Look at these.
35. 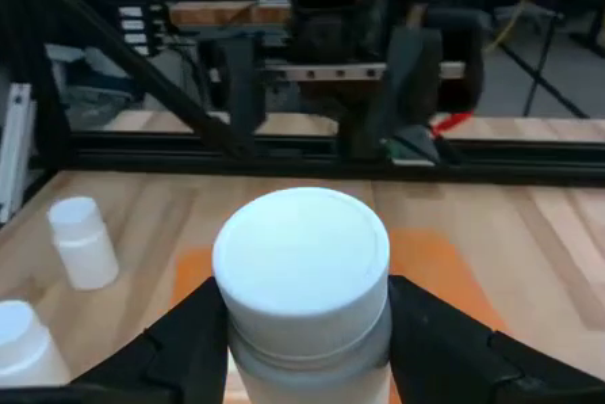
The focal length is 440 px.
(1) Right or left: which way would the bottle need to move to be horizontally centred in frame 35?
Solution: right
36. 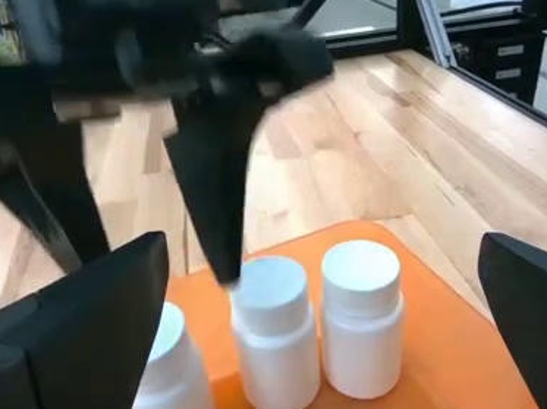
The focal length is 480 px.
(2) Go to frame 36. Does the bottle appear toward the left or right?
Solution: right
